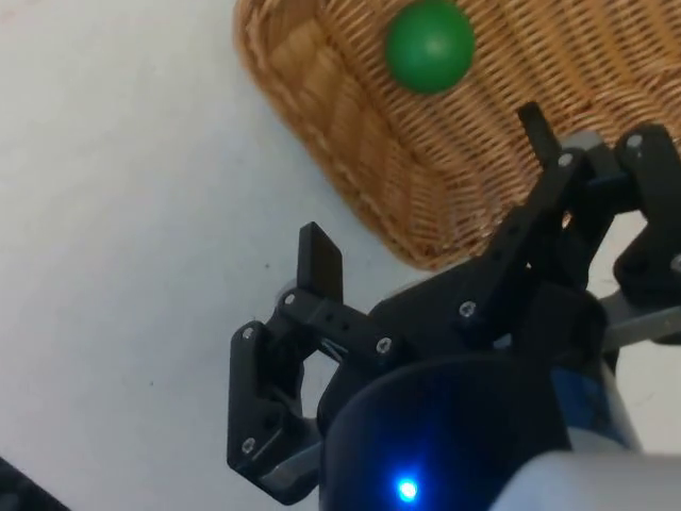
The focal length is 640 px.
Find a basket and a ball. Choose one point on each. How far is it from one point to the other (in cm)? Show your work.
Basket: at (351, 138), depth ≈ 33.9 cm
Ball: at (429, 44), depth ≈ 31.6 cm
Gap across the image ≈ 5.6 cm
Depth gap = 33.9 − 31.6 = 2.3 cm
Straight-line distance = √(gap across the image² + depth gap²) = √(5.6² + 2.3²) = 6.1 cm
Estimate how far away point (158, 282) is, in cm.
45.7
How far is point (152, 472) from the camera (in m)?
0.593
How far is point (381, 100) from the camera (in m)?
0.358
